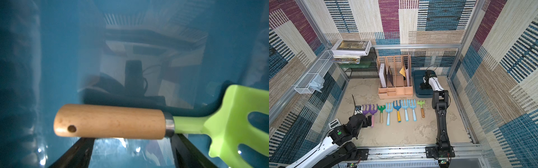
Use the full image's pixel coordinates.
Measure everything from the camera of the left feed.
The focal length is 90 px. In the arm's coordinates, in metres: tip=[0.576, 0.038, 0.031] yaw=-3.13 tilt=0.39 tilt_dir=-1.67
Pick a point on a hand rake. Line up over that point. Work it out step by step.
Hand rake: pixel (110, 120)
Going straight down, the gripper lands at: (133, 134)
Error right in the picture ≈ -0.019 m
Error up in the picture ≈ 0.025 m
Picture right, in the arm's axes = (cos(yaw), sin(yaw)) = (cos(-3.13), sin(-3.13)) = (-1.000, -0.012)
Picture up, in the arm's axes = (-sin(yaw), cos(yaw)) = (0.012, -1.000)
Move = error right × picture right + error up × picture up = -0.019 × (-1.000, -0.012) + 0.025 × (0.012, -1.000) = (0.019, -0.025) m
New position = tip + move = (0.576, 0.038) + (0.019, -0.025) = (0.595, 0.013) m
Length of the move = √(0.019² + (-0.025)²) = 0.031 m
Lined up before the move (within 0.02 m)? 0.031 ≥ 0.02, so no
